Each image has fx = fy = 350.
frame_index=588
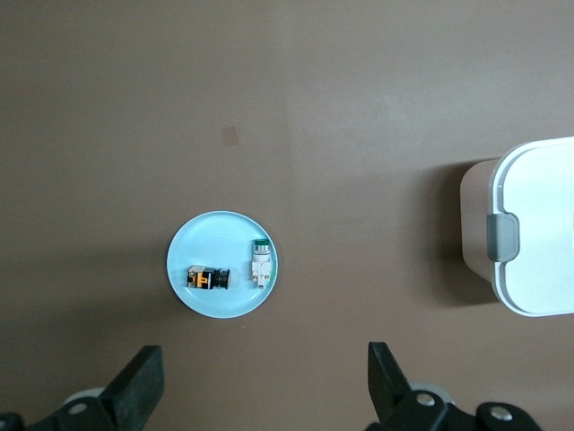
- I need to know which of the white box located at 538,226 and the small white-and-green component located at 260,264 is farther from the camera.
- the small white-and-green component
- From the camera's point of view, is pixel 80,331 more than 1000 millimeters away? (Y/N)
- N
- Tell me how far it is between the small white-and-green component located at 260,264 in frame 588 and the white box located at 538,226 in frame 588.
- 398 millimeters
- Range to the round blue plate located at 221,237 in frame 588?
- 589 millimeters
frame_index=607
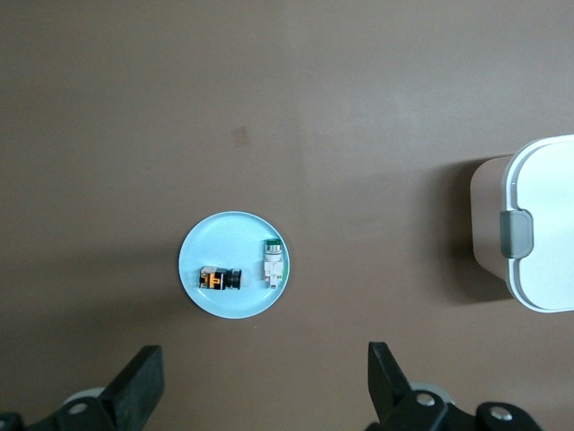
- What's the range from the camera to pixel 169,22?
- 545 millimeters
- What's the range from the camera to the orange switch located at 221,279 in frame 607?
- 571 millimeters
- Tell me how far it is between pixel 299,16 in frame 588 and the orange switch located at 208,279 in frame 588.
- 449 millimeters
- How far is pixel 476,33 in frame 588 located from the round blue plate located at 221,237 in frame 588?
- 541 millimeters
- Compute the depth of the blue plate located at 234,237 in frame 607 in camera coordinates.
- 590 millimeters
